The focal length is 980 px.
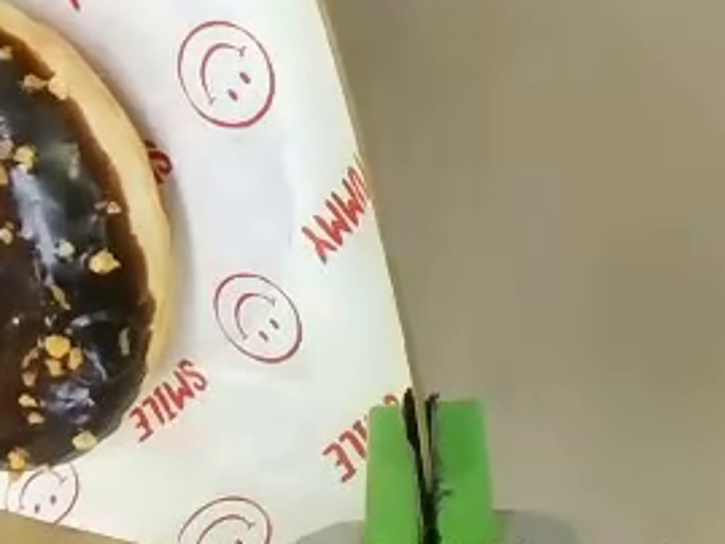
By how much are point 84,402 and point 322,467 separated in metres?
0.04

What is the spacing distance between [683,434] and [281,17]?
40.6cm

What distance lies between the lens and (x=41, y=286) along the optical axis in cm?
14.2

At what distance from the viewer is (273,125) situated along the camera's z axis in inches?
5.57

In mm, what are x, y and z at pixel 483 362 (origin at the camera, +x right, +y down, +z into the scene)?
(59, 44, 474)

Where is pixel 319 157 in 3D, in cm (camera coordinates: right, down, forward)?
(-0.6, -1.7, 14.2)

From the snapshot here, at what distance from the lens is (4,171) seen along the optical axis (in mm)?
136

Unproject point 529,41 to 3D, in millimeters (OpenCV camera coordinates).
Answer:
(72, -98, 407)

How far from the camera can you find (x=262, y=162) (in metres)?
0.14

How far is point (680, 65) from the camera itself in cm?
40.3

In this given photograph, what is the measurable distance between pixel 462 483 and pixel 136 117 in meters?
0.07

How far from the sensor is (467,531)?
0.397 feet

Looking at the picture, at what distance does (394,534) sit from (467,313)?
1.135 feet

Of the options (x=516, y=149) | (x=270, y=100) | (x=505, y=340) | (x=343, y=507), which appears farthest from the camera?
(x=505, y=340)

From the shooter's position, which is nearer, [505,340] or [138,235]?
[138,235]

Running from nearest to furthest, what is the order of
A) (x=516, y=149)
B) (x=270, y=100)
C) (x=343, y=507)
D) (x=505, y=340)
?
(x=270, y=100) < (x=343, y=507) < (x=516, y=149) < (x=505, y=340)

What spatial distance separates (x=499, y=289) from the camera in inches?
17.99

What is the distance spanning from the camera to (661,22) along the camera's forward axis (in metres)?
0.40

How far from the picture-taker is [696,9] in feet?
1.28

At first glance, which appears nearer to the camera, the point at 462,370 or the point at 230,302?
the point at 230,302

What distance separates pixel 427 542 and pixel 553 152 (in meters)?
0.32

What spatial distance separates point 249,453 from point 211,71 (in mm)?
67
